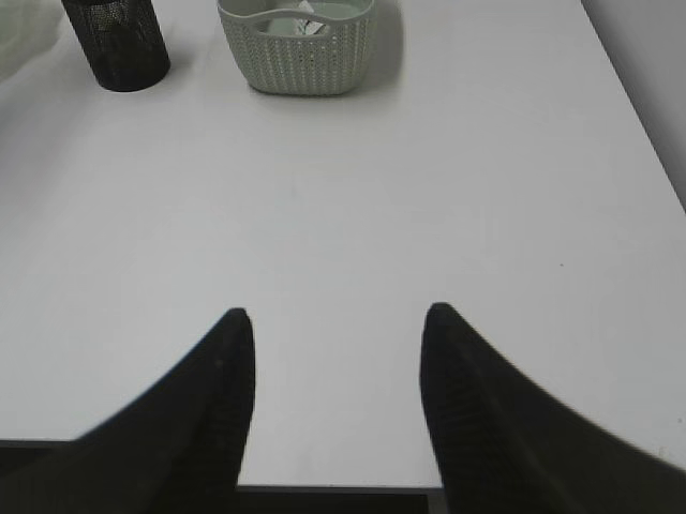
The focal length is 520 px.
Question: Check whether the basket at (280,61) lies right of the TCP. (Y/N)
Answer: N.

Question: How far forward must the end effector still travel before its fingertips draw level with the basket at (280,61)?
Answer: ~0.413 meters.

